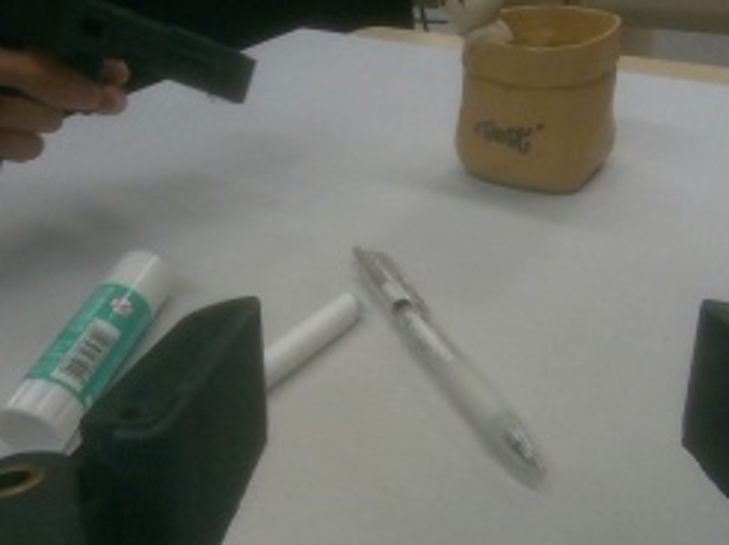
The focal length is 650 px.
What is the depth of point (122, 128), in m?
0.48
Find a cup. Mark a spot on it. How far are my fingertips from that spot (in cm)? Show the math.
Where the fingertips would meet: pixel (467, 331), depth ≈ 11.2 cm
Cup: pixel (537, 78), depth ≈ 29.8 cm
Ahead = object depth − fingertip depth = 29.8 − 11.2 = 18.6 cm
Right of the fingertips ≈ 4.7 cm
Down from the fingertips ≈ -10.6 cm
Distance = √(ahead² + right² + down²) = √(18.6² + 4.7² + (-10.6)²) = 21.9 cm
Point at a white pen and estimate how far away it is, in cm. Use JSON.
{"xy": [481, 404], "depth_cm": 22.0}
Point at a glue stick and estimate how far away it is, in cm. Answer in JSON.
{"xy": [69, 374], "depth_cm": 23.1}
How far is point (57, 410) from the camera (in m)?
0.22
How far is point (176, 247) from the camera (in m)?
0.33
